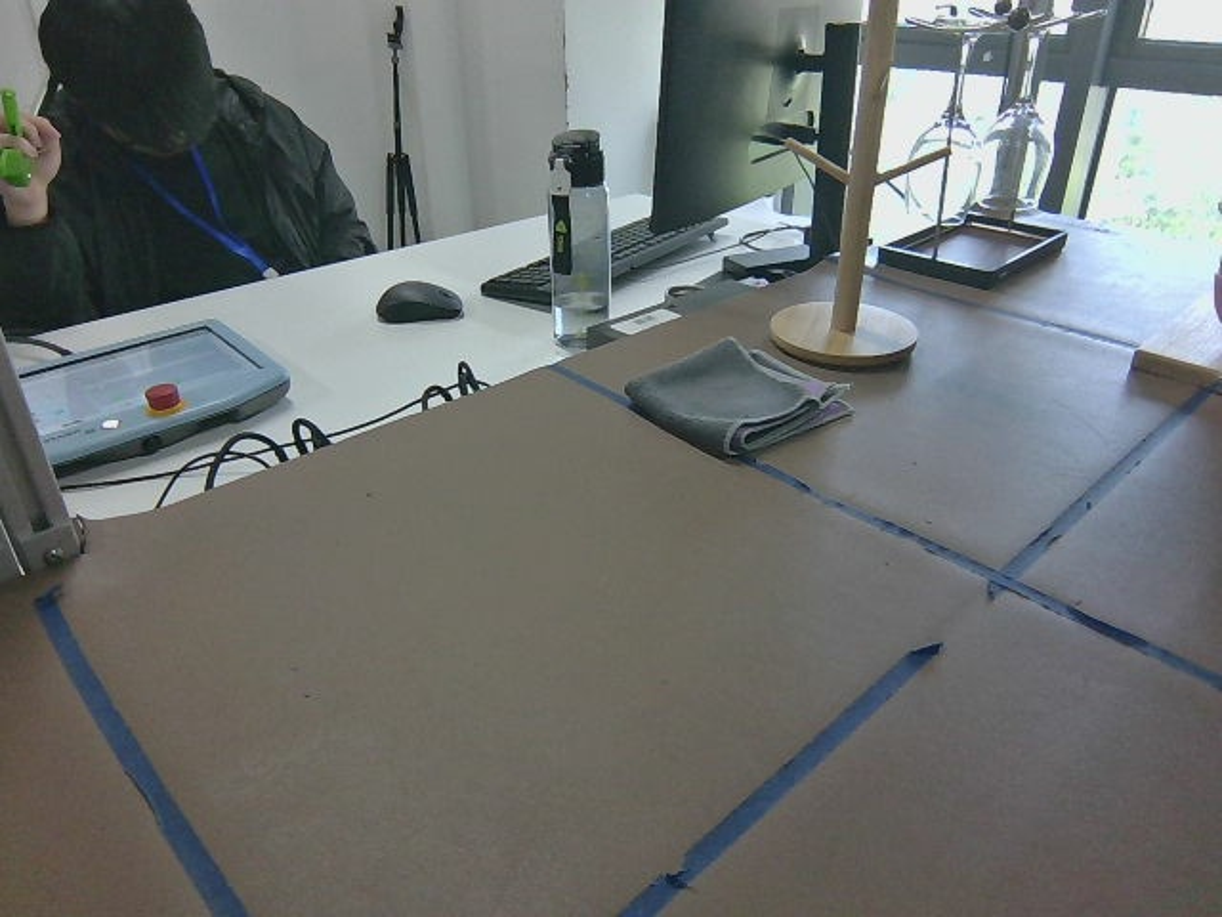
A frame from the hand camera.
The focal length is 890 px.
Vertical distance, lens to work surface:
31 centimeters.
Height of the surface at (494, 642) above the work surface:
0 centimeters.
